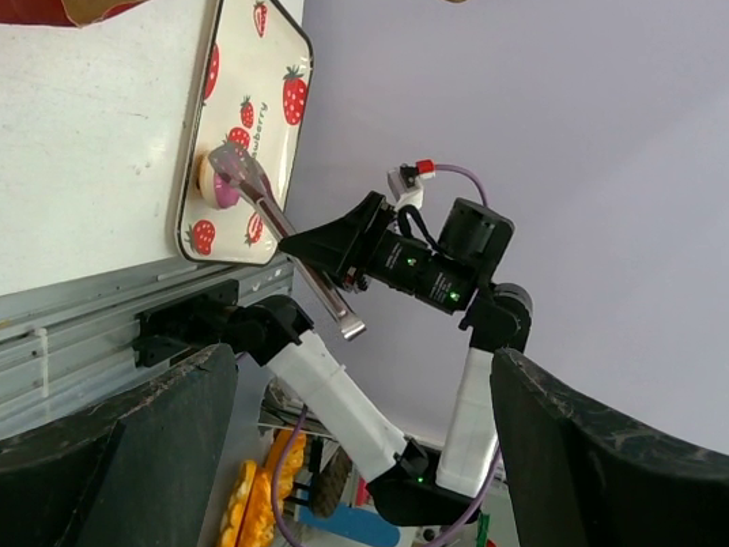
How far does the camera sit from point x=257, y=76? Report lengths in cm. Just the number. -> 73.3
Measure the straight-line distance from point x=389, y=251 to point x=339, y=45. Report lengths in cm. Just the number. -> 44.9
Please compute the straight-line distance between point x=687, y=52 and point x=382, y=384. Report lengths in cm. Just the number. -> 69.5
Does the gap between the lens and point x=382, y=384 exceed 200 cm? -> no
Depth of point x=687, y=52 minus depth of point x=389, y=251? Report lengths in cm. Just the number. -> 14.1
Give the 3D distance separating point x=257, y=76 and point x=287, y=59. Report lengths in cm. Just the number. -> 8.4
What depth does the camera see point x=287, y=59 at? Report lengths in cm. Just the number. -> 79.5
